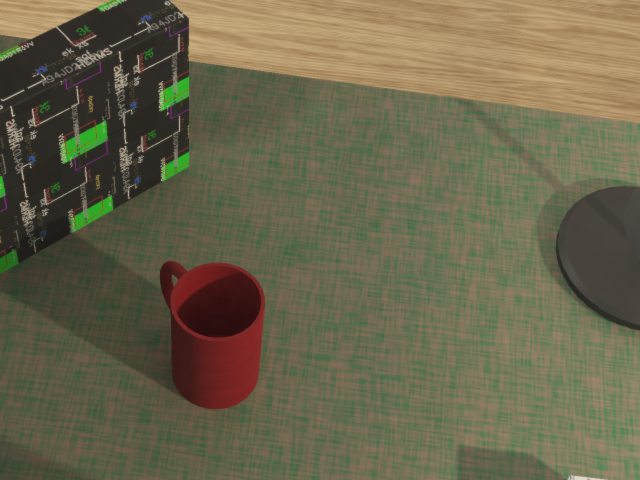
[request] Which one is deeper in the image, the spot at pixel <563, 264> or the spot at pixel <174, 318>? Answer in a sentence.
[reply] For the spot at pixel <174, 318> versus the spot at pixel <563, 264>, the deeper object is the spot at pixel <563, 264>.
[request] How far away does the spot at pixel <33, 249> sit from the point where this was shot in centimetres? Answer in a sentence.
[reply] Seen from the camera, the spot at pixel <33, 249> lies at a depth of 104.6 cm.
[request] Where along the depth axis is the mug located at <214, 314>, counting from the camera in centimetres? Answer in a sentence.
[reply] The mug located at <214, 314> sits 99.2 cm from the camera.
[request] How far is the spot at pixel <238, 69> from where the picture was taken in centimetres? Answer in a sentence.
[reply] The depth at the spot at pixel <238, 69> is 120.3 cm.
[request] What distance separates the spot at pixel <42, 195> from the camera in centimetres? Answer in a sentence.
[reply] The estimated depth of the spot at pixel <42, 195> from the camera is 100.4 cm.
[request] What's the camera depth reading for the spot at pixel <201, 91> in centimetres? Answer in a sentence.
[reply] The spot at pixel <201, 91> has a depth from the camera of 118.2 cm.
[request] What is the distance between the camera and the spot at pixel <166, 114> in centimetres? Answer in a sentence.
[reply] The estimated depth of the spot at pixel <166, 114> from the camera is 104.6 cm.
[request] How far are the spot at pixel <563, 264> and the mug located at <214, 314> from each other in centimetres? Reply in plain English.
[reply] Straight-line distance, the spot at pixel <563, 264> to the mug located at <214, 314>: 31.1 cm.
